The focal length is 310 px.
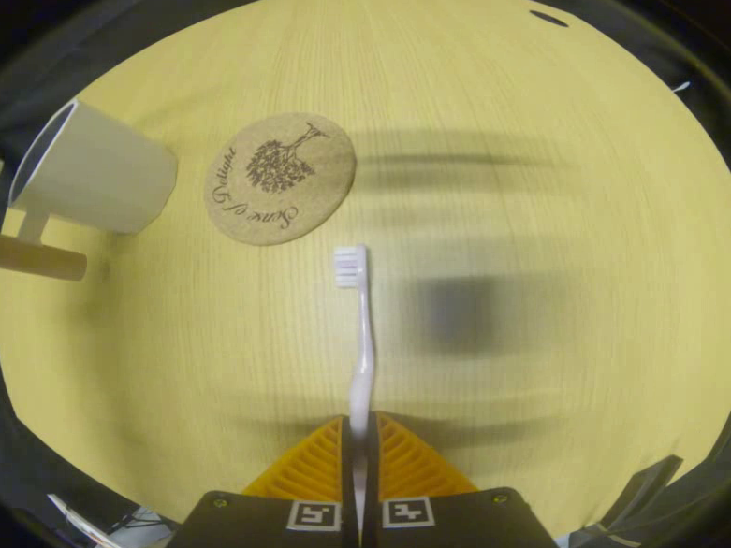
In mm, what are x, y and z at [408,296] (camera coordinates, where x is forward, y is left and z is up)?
(145, -21, -13)

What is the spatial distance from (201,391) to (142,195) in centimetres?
15.0

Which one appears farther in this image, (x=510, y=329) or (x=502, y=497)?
(x=510, y=329)

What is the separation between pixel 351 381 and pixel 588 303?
0.138 metres

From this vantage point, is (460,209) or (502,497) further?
(460,209)

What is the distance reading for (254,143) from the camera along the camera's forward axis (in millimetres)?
170

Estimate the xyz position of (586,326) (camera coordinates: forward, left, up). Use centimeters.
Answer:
(13.0, -12.1, -2.9)

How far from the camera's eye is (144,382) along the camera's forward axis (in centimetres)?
15.6

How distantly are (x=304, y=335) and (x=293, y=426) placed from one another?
2.34 inches

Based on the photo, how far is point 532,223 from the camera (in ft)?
0.470

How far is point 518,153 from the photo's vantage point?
151 millimetres

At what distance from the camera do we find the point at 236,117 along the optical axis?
183 millimetres

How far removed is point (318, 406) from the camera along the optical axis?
140 millimetres

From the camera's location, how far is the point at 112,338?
0.543ft

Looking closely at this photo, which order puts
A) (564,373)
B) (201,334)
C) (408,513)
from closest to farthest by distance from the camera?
(408,513) → (564,373) → (201,334)

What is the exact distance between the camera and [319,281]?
152 mm

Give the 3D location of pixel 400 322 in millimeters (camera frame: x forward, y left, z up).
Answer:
(143, -17, -26)

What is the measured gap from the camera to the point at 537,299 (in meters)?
0.136

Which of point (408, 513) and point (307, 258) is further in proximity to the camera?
point (307, 258)

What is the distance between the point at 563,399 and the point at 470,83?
0.237m

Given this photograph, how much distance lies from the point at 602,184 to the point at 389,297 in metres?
0.163

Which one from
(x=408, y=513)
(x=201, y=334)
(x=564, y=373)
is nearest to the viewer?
(x=408, y=513)

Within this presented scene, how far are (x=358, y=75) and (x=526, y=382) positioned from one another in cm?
25.0
